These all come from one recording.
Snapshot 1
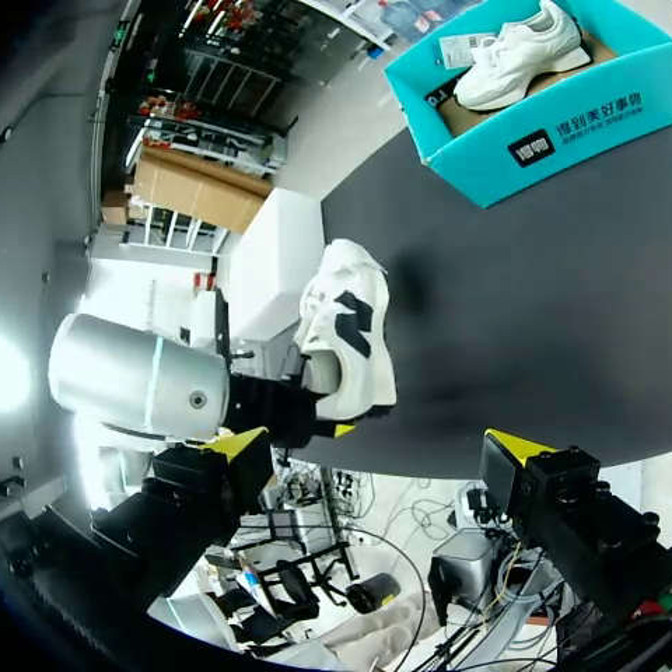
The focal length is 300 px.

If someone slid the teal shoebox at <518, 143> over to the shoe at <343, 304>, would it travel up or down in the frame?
down
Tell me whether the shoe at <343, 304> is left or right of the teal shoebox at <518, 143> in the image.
left
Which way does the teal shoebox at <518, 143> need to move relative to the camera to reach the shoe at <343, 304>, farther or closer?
farther
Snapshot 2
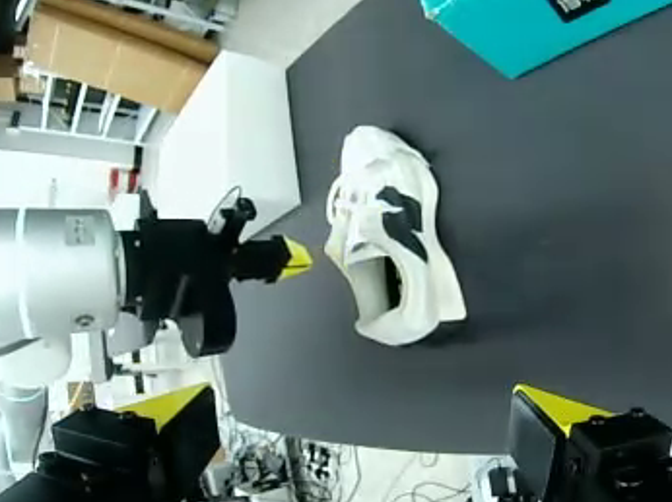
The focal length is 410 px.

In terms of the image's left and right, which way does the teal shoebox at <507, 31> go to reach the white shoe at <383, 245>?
left
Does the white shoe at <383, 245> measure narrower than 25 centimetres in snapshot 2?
yes
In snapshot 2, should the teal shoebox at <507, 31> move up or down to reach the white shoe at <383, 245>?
down
